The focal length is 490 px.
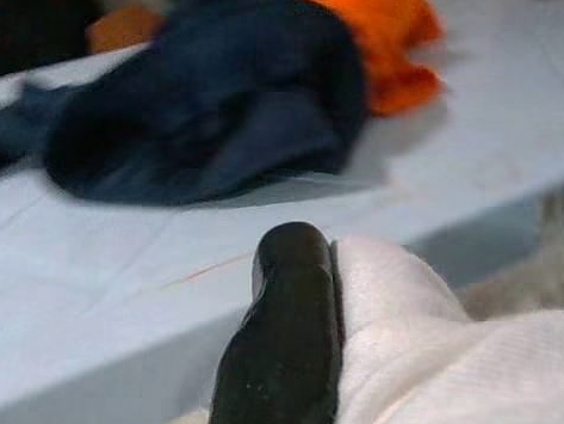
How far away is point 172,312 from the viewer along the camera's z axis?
19.5 cm

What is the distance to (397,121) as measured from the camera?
12.45 inches

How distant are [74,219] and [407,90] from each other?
243 mm

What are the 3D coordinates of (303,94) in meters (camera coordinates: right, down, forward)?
(0.012, -0.065, 0.271)

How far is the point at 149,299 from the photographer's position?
0.679ft

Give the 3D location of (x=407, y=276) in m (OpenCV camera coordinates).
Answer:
(0.022, 0.011, 0.083)

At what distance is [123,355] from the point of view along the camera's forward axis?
18.0 centimetres

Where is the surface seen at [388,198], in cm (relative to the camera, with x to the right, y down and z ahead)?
(5.3, -0.6, 24.0)

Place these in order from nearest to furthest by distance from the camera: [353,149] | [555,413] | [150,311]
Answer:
[555,413] < [150,311] < [353,149]

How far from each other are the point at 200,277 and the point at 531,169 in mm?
170

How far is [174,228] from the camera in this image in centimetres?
25.1

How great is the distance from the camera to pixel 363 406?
0.066 meters

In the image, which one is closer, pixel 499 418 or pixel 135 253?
pixel 499 418

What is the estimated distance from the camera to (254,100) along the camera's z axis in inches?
10.77

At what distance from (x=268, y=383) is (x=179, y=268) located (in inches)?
6.30

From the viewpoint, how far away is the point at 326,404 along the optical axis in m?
0.067

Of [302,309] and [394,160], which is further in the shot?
[394,160]

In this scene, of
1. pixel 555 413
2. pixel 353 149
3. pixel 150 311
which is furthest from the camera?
pixel 353 149

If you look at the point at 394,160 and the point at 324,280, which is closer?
the point at 324,280

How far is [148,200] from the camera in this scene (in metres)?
0.277

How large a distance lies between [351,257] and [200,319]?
0.110 meters

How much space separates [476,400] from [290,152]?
0.203 m

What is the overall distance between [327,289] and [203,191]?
0.196 metres
